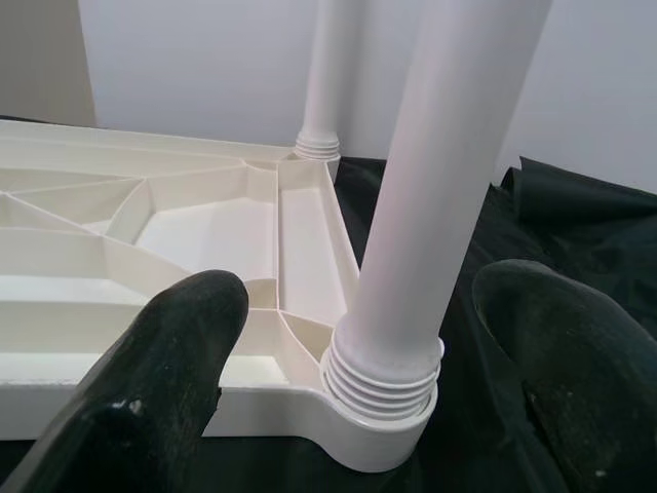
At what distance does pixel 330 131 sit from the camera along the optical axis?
462mm

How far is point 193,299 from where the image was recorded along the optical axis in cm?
7.9

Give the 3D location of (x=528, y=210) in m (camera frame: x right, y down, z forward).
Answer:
(0.217, -0.032, 0.448)

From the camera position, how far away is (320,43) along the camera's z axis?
42.6cm

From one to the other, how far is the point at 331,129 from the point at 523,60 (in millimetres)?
349

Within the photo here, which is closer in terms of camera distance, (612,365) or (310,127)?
(612,365)

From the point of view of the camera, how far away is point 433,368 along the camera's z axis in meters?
0.176

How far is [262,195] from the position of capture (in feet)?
1.345

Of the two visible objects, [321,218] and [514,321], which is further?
[321,218]

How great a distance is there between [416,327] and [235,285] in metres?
0.089

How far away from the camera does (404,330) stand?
162mm

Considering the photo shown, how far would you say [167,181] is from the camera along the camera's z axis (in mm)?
356

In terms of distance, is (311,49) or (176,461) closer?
(176,461)

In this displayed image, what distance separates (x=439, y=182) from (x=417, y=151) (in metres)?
0.013

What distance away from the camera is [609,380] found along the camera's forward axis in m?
0.062

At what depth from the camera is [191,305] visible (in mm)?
76

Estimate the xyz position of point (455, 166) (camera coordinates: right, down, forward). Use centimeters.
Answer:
(4.1, -2.4, 13.5)

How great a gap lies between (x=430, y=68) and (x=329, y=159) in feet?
1.070

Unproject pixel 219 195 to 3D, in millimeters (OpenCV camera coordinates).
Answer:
(-103, -42, 392)

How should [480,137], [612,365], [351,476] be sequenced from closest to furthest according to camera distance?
1. [612,365]
2. [480,137]
3. [351,476]

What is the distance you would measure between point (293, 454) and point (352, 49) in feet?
1.368

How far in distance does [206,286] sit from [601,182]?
0.497 m

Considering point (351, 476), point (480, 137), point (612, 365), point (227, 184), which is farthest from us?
point (227, 184)
